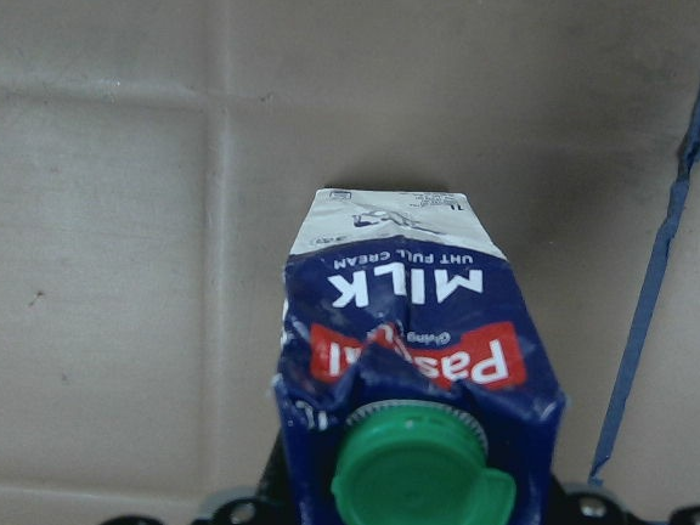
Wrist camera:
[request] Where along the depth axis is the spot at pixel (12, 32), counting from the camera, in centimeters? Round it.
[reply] 26cm
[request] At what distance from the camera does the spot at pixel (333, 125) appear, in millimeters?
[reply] 277mm
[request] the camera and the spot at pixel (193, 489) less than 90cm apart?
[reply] Yes
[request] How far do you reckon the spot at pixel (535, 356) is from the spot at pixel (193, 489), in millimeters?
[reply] 286mm
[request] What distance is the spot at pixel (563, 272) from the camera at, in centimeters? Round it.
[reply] 30cm
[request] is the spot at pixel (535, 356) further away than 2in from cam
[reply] Yes
